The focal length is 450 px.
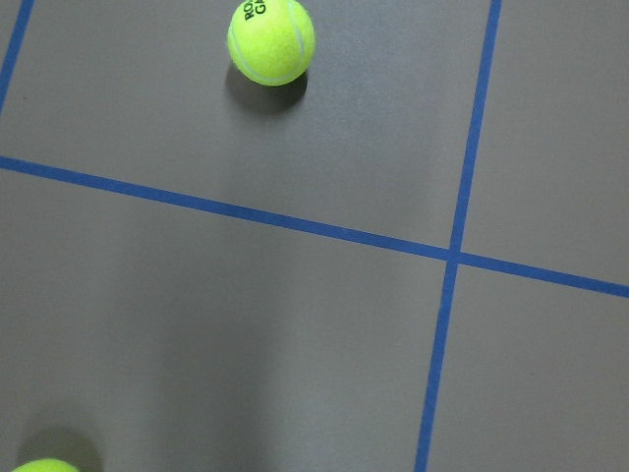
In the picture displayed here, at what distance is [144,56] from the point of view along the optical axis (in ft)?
1.32

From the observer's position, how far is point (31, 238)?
1.270 feet

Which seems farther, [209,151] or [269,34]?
[209,151]

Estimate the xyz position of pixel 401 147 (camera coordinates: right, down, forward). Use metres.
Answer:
(0.075, -0.075, 0.394)

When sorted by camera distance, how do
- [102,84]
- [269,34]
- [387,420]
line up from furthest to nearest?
1. [102,84]
2. [387,420]
3. [269,34]

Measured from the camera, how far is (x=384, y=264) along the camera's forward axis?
0.38 meters

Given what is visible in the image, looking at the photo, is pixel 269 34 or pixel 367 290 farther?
pixel 367 290

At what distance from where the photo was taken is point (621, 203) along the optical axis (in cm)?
38.9

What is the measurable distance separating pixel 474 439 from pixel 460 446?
0.01 m

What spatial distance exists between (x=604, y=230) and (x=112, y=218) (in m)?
0.42

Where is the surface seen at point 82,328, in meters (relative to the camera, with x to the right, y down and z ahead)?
(-0.195, 0.079, 0.380)

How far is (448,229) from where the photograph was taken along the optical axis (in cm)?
38.7

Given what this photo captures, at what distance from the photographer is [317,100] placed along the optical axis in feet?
1.30

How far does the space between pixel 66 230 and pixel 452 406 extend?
357 mm

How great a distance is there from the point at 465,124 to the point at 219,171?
21.8 centimetres

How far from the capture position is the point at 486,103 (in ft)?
1.30

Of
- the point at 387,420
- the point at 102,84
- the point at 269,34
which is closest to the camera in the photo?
the point at 269,34

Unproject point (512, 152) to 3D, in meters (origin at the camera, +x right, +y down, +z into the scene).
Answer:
(0.172, -0.071, 0.393)

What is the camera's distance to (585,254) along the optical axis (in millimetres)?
384

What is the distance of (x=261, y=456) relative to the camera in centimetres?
36.9

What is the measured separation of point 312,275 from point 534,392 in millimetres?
207

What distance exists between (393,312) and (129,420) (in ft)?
0.77

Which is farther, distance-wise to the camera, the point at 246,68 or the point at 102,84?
the point at 102,84
